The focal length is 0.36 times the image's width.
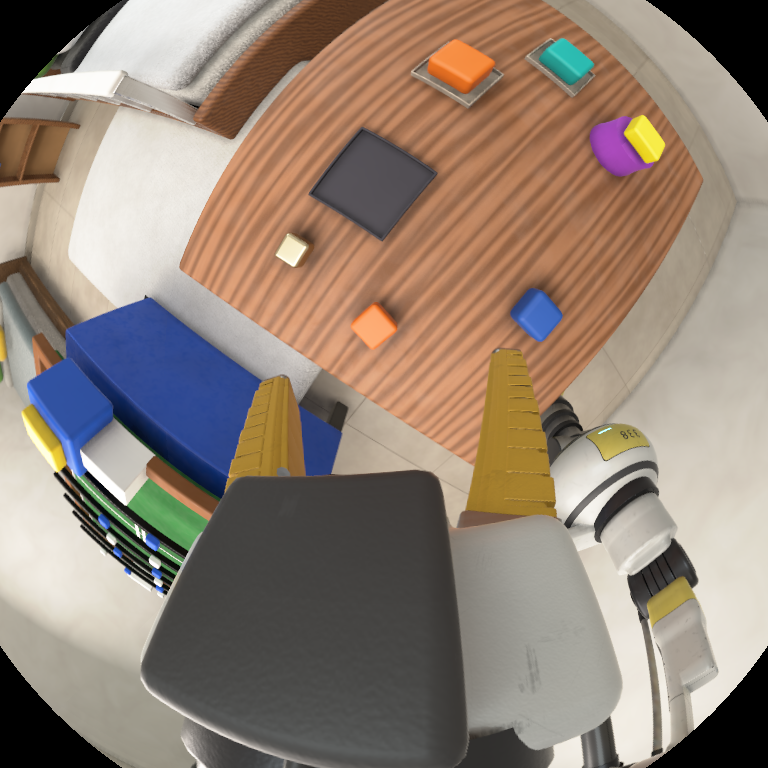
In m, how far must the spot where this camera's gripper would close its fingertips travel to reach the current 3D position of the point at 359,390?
0.29

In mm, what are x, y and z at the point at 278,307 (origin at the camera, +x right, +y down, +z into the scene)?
(-162, -118, 399)

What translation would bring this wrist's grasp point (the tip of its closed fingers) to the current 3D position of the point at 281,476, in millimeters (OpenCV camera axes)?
(-18, 15, -132)

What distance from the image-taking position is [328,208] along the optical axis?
33.3 cm

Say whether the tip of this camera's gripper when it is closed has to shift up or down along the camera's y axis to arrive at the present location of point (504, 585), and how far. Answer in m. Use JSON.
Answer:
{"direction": "down", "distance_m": 0.034}

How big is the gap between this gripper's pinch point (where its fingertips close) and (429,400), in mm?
299

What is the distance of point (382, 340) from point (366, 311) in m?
0.05

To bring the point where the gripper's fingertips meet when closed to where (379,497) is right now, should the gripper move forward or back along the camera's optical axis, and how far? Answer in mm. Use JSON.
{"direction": "back", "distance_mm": 139}

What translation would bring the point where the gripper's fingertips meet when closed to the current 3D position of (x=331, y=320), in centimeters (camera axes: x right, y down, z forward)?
(-8.2, -9.3, 23.7)

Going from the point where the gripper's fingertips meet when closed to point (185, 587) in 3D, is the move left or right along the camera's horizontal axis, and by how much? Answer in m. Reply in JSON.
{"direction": "left", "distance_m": 0.025}

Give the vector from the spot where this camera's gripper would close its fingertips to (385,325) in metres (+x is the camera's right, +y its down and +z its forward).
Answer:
(-0.002, -0.078, 0.207)

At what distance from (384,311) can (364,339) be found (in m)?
0.05

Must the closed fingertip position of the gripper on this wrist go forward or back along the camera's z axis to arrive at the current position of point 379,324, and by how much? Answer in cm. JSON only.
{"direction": "forward", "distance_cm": 20.7}

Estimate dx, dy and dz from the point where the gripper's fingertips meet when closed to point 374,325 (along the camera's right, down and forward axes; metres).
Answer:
(-0.017, -0.078, 0.208)

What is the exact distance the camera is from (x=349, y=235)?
0.35m

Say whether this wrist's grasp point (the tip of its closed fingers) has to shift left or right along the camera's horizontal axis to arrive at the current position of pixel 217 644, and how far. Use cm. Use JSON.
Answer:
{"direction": "left", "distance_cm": 1.9}

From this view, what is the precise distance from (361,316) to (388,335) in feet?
0.15

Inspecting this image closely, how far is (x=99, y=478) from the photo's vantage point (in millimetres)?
411

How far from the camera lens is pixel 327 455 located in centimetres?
103.1

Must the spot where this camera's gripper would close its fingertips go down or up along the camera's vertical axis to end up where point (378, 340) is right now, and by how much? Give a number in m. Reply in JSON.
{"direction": "up", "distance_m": 0.059}
